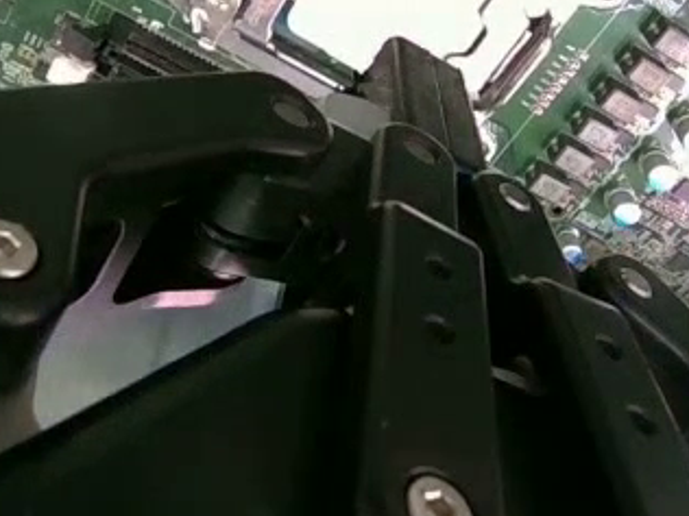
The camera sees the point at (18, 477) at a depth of 63 mm.
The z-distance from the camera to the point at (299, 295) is 112 mm.
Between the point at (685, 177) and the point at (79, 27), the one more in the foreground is the point at (79, 27).
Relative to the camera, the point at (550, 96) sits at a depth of 231 mm.
